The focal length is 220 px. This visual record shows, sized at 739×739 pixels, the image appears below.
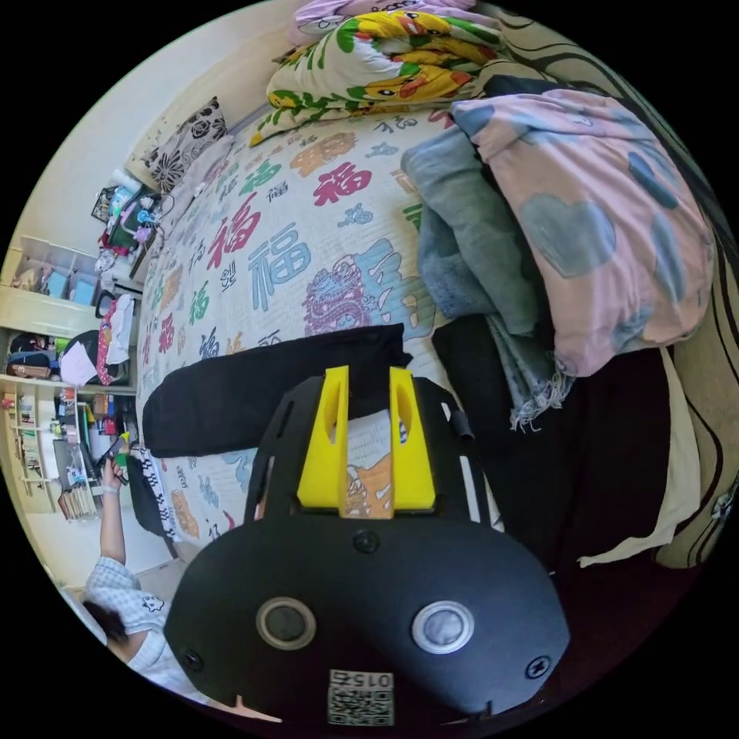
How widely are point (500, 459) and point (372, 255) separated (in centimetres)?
31.0

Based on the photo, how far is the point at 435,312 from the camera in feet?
0.83

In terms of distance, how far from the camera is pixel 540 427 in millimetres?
189

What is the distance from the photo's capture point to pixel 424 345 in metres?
0.25

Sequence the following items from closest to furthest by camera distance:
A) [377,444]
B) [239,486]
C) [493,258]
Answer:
[493,258] < [377,444] < [239,486]

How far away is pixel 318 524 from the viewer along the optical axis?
0.05 m

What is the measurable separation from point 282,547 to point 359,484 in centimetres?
24.1

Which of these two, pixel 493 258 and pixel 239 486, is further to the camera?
pixel 239 486

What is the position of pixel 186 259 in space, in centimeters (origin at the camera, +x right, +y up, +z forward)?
(-61.6, 38.7, 51.9)

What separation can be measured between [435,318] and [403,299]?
0.05 metres

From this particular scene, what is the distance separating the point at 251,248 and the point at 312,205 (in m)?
0.16

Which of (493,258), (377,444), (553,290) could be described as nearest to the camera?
(553,290)

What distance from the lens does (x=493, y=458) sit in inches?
8.07

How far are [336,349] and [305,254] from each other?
0.18 meters

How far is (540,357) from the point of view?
174 mm

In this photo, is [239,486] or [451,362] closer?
[451,362]

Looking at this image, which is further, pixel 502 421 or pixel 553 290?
pixel 502 421

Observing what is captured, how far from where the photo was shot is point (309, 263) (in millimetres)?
318

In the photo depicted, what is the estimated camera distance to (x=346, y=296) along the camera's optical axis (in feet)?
0.95

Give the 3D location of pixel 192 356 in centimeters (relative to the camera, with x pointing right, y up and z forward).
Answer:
(-42.1, 3.9, 42.0)

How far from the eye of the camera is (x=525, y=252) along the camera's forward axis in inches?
5.93

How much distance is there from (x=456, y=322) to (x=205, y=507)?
66.5 cm

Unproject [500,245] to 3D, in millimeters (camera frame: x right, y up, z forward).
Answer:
(124, 118, 159)
